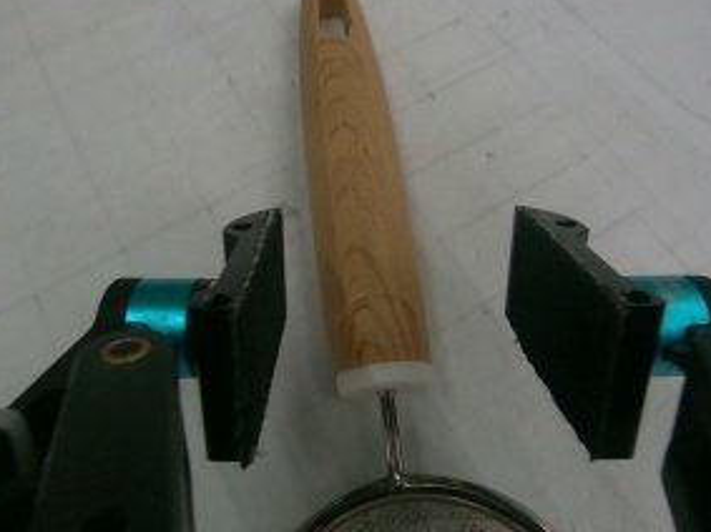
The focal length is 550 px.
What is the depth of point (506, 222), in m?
0.14
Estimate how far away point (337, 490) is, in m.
0.12
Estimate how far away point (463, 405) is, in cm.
12.2
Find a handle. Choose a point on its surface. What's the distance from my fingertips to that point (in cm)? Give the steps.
Where the fingertips would meet: at (384, 262), depth ~ 11.2 cm
Handle: at (365, 252), depth ~ 11.7 cm
Forward = object depth - fingertip depth = 11.7 - 11.2 = 0.5 cm
Right of the fingertips ~ -0.4 cm
Down from the fingertips ~ -0.2 cm
Total distance = sqrt(forward**2 + right**2 + down**2) = sqrt(0.5**2 + (-0.4)**2 + (-0.2)**2) = 0.7 cm
